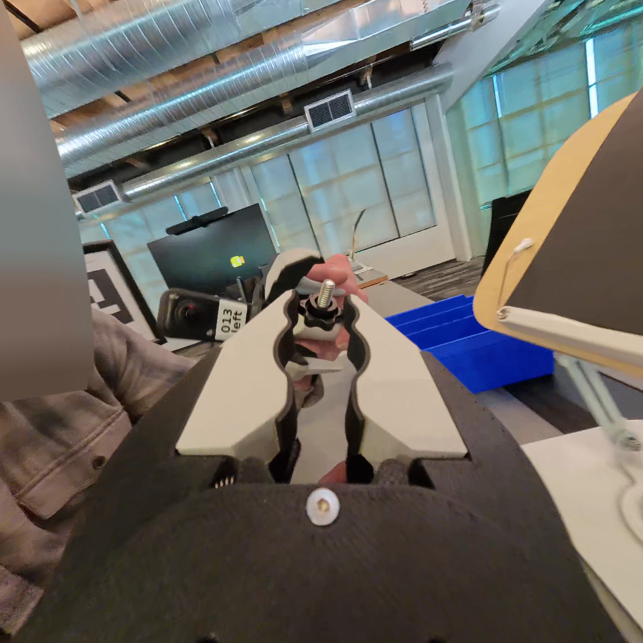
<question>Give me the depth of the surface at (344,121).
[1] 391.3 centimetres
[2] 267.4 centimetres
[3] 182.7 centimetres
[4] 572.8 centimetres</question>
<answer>[1] 391.3 centimetres</answer>
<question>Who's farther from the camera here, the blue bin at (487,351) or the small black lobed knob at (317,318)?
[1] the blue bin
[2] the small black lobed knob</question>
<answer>[1] the blue bin</answer>
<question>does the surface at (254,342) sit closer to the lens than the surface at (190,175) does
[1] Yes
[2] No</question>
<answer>[1] Yes</answer>
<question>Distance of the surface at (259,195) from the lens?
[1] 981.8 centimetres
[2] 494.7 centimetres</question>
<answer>[2] 494.7 centimetres</answer>
